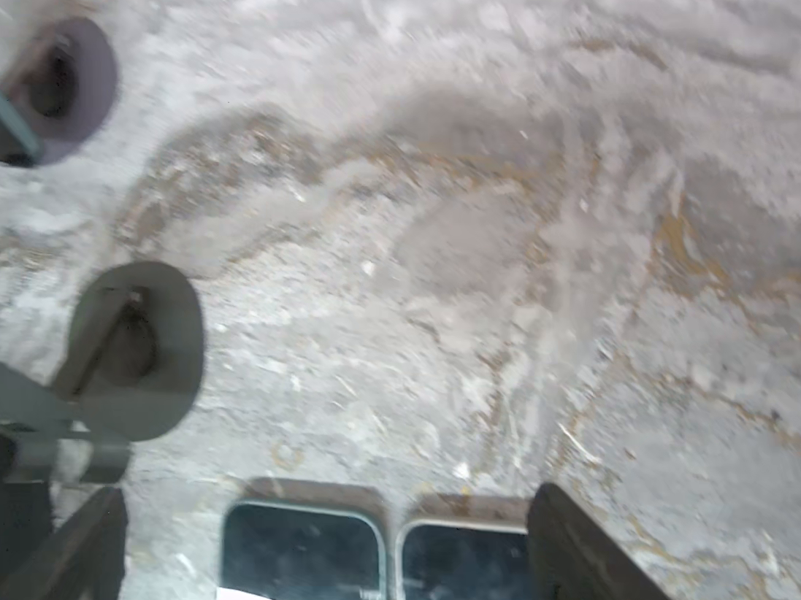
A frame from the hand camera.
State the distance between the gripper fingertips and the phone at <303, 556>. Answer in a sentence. The Euclidean distance from the gripper fingertips to the phone at <303, 556> is 12.7 cm.
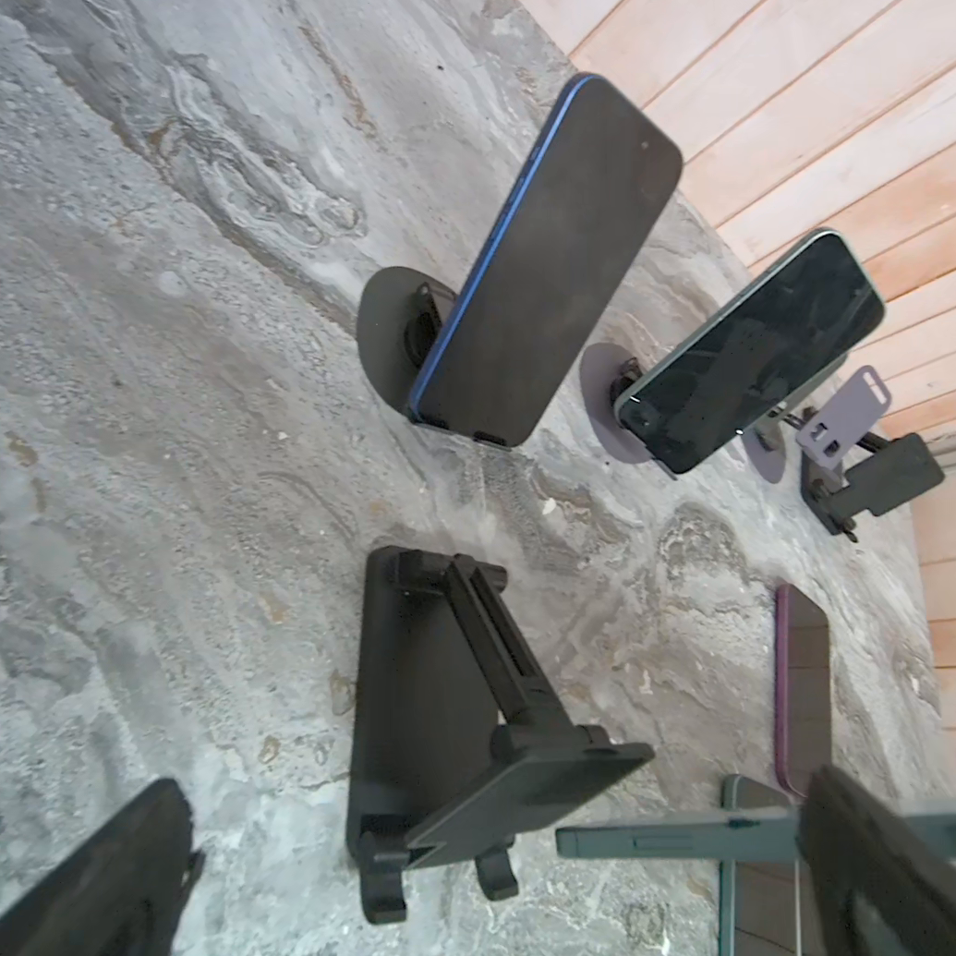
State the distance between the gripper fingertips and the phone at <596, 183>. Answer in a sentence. The Euclidean distance from the gripper fingertips to the phone at <596, 183> is 21.4 cm.
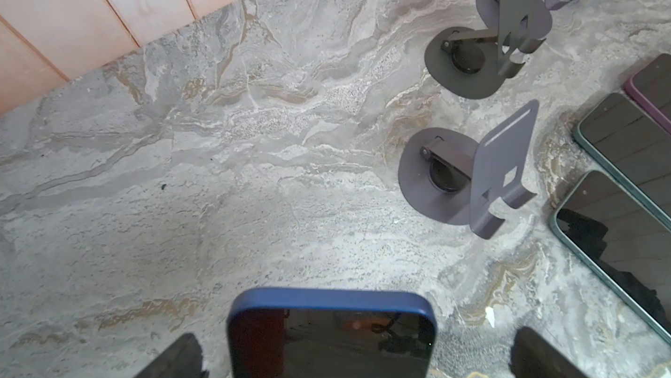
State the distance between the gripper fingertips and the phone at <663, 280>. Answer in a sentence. The Euclidean distance from the gripper fingertips to the phone at <663, 280> is 28.1 cm.
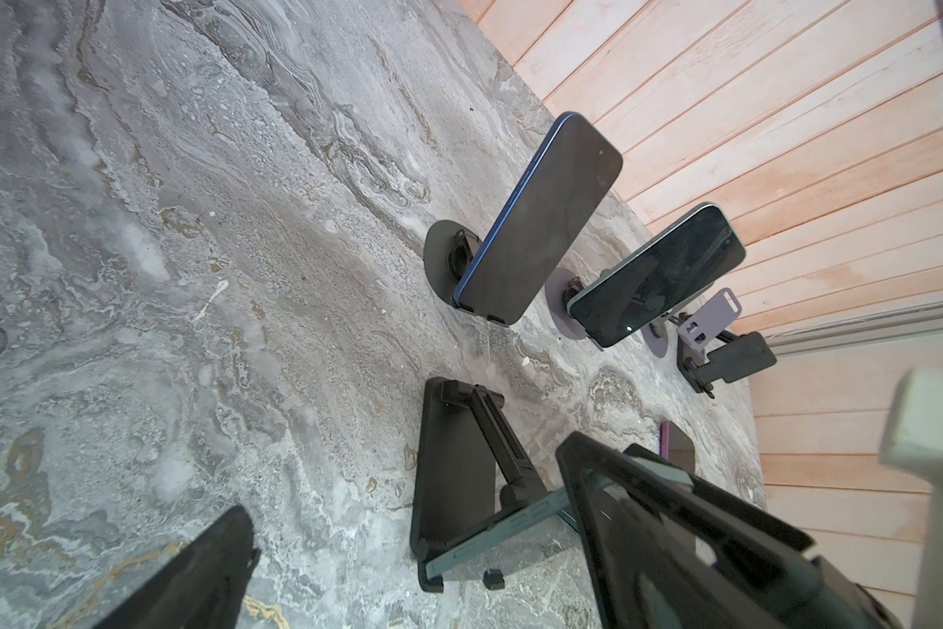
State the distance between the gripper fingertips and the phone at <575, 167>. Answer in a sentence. The Euclidean distance from the gripper fingertips to the phone at <575, 167> is 23.0 cm.
